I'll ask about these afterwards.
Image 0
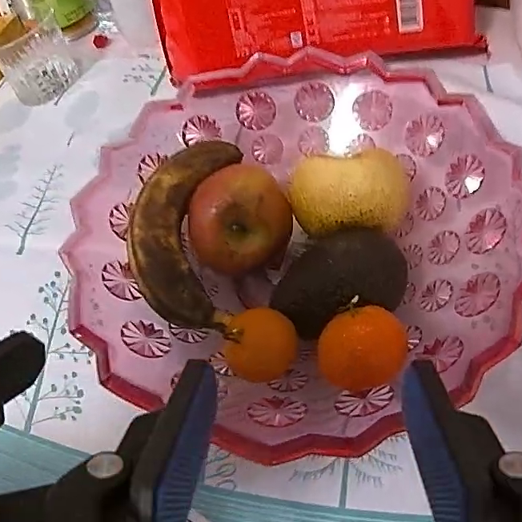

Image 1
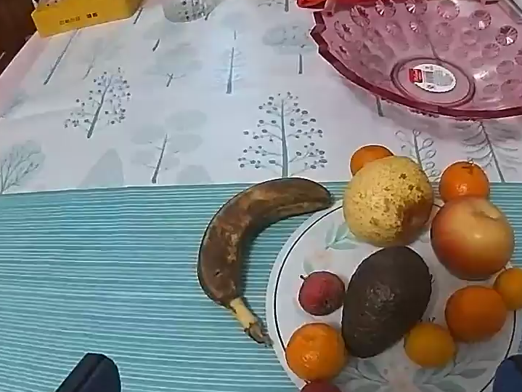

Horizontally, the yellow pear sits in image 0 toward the right.
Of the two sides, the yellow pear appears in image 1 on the right.
